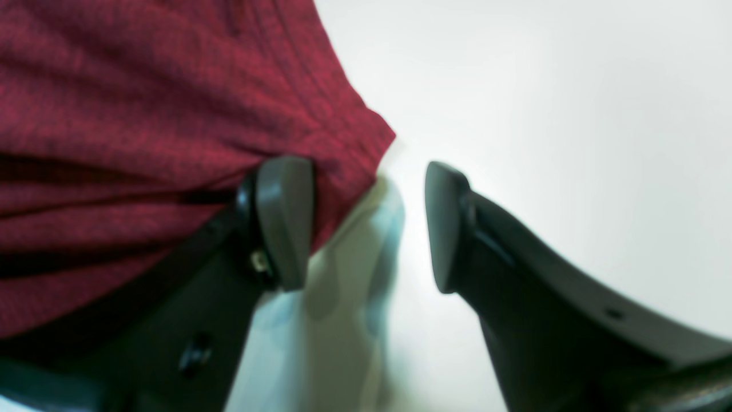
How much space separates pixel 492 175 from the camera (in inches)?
5.24

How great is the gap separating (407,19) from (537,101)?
0.224 feet

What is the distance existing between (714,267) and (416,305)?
172 mm

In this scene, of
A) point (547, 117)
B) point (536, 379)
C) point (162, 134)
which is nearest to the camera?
point (536, 379)

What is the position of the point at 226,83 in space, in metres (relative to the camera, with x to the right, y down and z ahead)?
(-0.049, -0.043, 0.110)

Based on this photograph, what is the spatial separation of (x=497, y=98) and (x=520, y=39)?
33 mm

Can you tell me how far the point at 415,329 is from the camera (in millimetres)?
120

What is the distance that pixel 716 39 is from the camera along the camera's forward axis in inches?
7.29

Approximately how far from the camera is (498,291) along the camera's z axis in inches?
2.83

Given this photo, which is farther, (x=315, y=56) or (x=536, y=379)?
(x=315, y=56)

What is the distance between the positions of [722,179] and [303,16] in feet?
0.78

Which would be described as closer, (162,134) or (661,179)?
(162,134)

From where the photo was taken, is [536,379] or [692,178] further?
[692,178]

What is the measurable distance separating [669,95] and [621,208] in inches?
3.02

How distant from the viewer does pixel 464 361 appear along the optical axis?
0.399ft

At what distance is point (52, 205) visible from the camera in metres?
0.10

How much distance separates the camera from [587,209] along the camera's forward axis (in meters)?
0.14

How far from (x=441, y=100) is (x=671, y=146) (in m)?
0.14

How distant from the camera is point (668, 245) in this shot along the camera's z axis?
15.6 cm

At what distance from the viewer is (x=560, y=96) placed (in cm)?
14.5

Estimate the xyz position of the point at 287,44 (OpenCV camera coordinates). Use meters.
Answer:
(-0.031, -0.062, 0.120)

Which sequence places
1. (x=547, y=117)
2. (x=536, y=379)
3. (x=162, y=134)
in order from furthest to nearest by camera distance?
1. (x=547, y=117)
2. (x=162, y=134)
3. (x=536, y=379)

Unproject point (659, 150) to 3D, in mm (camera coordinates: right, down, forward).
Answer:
(151, -29, 160)
